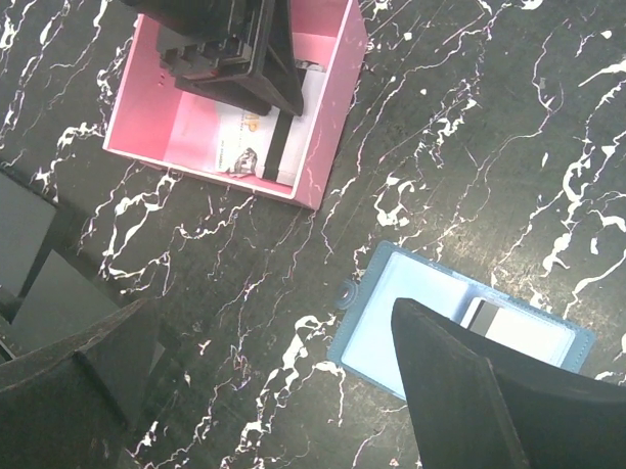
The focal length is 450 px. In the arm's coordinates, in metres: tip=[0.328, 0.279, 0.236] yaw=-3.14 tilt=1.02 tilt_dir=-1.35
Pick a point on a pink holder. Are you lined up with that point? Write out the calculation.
Pink holder: at (163, 128)
Where the gripper would land, going straight down: (365, 301)
Offset right in the picture ≈ -0.178 m
Offset up in the picture ≈ 0.159 m
Picture right, in the arm's axes = (cos(yaw), sin(yaw)) = (cos(-3.14), sin(-3.14)) = (-1.000, -0.002)
Picture up, in the arm's axes = (-sin(yaw), cos(yaw)) = (0.002, -1.000)
Move = offset right · picture right + offset up · picture up = -0.178 · (-1.000, -0.002) + 0.159 · (0.002, -1.000) = (0.178, -0.159) m
Goal = tip + move = (0.328, 0.279) + (0.178, -0.159) = (0.506, 0.120) m
Length of the move = √(0.178² + (-0.159)²) = 0.239 m
Lined up (within 0.02 m)? 0.239 ≥ 0.02, so no
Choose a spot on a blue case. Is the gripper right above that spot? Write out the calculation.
Blue case: at (401, 276)
Where the gripper would land, going straight down: (365, 301)
Offset right in the picture ≈ 0.028 m
Offset up in the picture ≈ 0.019 m
Picture right, in the arm's axes = (cos(yaw), sin(yaw)) = (cos(-3.14), sin(-3.14)) = (-1.000, -0.002)
Picture up, in the arm's axes = (-sin(yaw), cos(yaw)) = (0.002, -1.000)
Move = offset right · picture right + offset up · picture up = 0.028 · (-1.000, -0.002) + 0.019 · (0.002, -1.000) = (-0.028, -0.019) m
Goal = tip + move = (0.328, 0.279) + (-0.028, -0.019) = (0.300, 0.260) m
Length of the move = √((-0.028)² + (-0.019)²) = 0.034 m
Lined up (within 0.02 m)? 0.034 ≥ 0.02, so no
